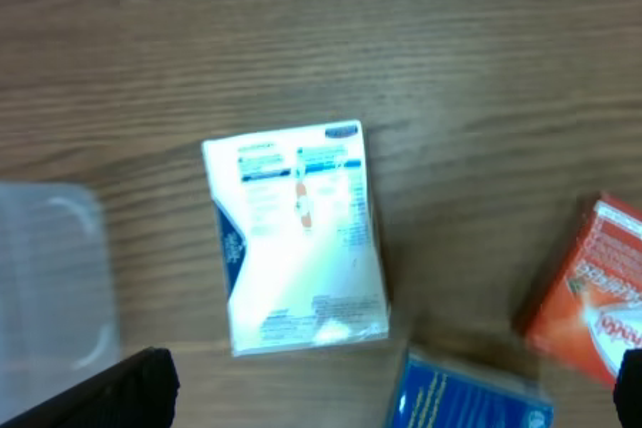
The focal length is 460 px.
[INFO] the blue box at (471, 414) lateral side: right
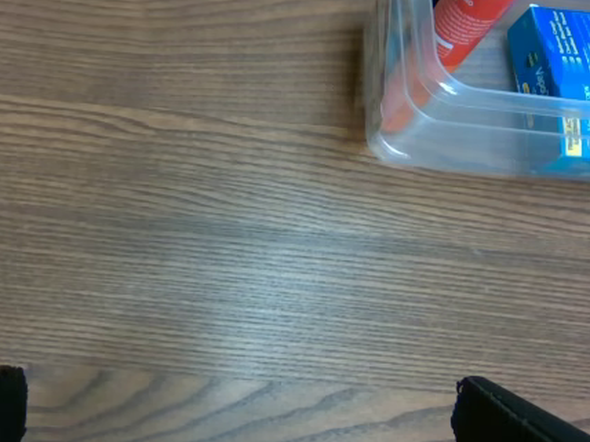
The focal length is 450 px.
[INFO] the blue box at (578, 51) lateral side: right
